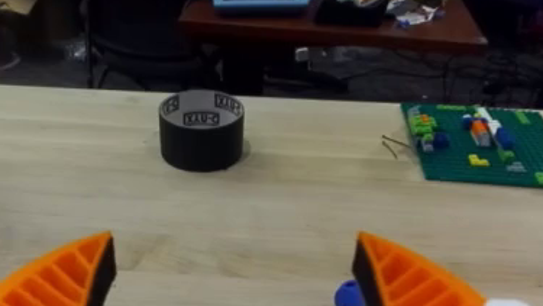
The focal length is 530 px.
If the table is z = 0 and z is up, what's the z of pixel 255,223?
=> It's 0.0 centimeters up.
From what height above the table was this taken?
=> It's 29.0 centimeters up.
